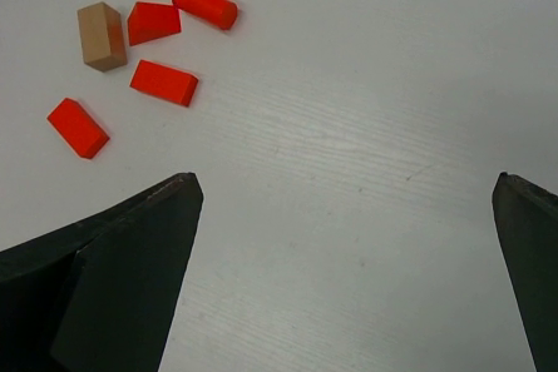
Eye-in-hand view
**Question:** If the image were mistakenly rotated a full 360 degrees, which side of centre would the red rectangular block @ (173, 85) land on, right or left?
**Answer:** left

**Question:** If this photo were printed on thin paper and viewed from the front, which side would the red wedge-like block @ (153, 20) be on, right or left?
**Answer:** left

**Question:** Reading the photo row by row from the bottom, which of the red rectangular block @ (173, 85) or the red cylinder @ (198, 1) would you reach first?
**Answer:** the red rectangular block

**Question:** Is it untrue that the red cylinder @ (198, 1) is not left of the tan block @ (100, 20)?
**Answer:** no

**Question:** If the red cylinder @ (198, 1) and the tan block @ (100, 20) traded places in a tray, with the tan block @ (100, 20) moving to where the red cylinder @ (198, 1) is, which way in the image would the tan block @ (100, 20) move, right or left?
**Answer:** right

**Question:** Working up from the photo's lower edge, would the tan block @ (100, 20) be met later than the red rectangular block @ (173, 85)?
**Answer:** yes

